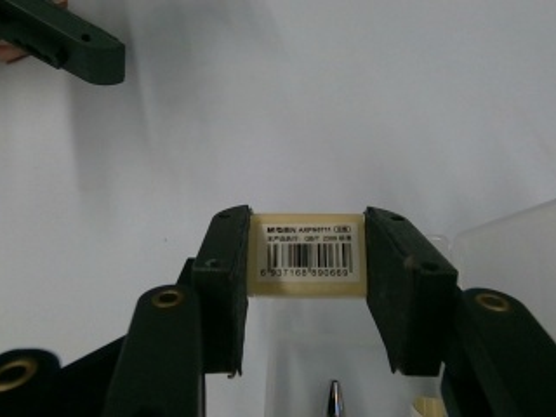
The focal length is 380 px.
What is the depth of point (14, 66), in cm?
22.9
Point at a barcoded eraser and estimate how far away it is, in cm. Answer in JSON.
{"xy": [306, 263], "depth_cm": 8.6}
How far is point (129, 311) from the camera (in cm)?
16.7
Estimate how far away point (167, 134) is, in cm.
20.5
